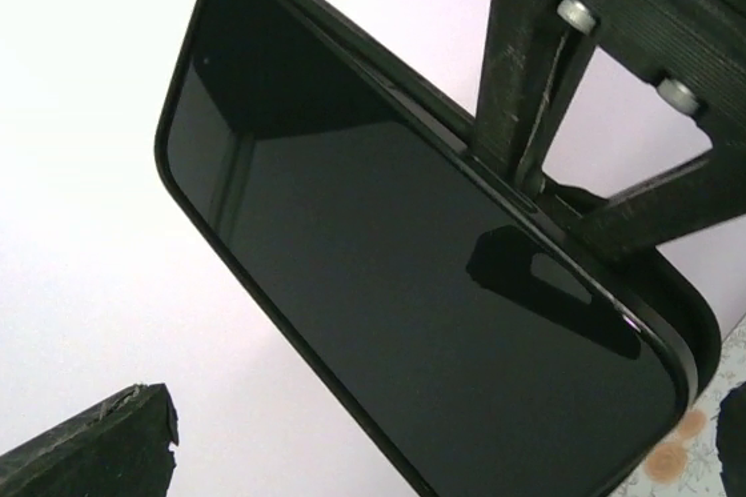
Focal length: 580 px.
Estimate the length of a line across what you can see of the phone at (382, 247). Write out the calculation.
True size ≈ 15.0 cm
Edge pixels: (182, 44), (617, 484)
Size in the image = √((617 − 182)² + (484 − 44)²) = 619 px
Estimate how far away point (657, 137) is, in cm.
50.4
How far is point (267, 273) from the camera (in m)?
0.156
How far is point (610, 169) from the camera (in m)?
0.494
